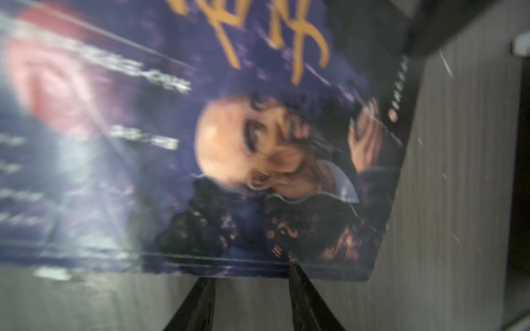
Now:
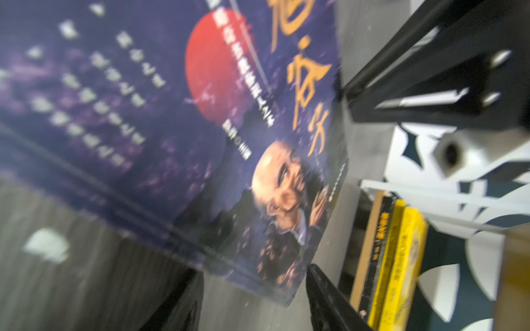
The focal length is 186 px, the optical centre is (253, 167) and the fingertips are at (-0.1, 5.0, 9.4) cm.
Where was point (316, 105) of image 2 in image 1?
[268, 2]
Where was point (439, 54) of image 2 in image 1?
out of view
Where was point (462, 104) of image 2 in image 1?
out of view
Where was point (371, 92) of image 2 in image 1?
out of view
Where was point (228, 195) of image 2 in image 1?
[173, 196]
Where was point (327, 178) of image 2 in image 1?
[365, 90]
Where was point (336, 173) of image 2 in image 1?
[392, 73]
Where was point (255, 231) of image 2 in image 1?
[243, 216]
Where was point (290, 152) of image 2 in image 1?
[248, 101]
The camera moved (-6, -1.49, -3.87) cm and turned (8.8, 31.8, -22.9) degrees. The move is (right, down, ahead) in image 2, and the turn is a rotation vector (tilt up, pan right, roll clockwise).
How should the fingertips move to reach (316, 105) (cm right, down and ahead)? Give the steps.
Same point in image 1: (268, 2)
Lens distortion: small
With the camera's turn undone = (268, 2) rotated by (-8.8, -31.8, 22.9) degrees = (221, 42)
Shift in x = 221 - 316 = -95 px
Pixels from centre = 221 - 253 = -32 px
Depth = (focal length * move right - pixels from centre * move ahead) / shift = (186 * (-6) - (-32) * (-3.87)) / (-95) = (-1116 - 123.84) / (-95) = -1239.84 / (-95) = 13.1 cm
Right of the camera ~ 4.4 cm
Down from the camera ~ -4.1 cm
Offset = (right, down, depth) - fingertips = (4.4, -4.1, 13.1) - (-0.1, 5.0, 9.4) = (4.5, -9.1, 3.7) cm
Between the fingers? no
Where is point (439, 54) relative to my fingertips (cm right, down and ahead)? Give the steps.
Same point in image 1: out of view, so can't triangulate
Depth by eye ~ 8.9 cm
Right of the camera ~ 8.9 cm
Down from the camera ~ -5.0 cm
Offset = (right, down, depth) - fingertips = (8.9, -5.0, 8.9) - (-0.1, 5.0, 9.4) = (9.0, -10.0, -0.5) cm
Between the fingers? no
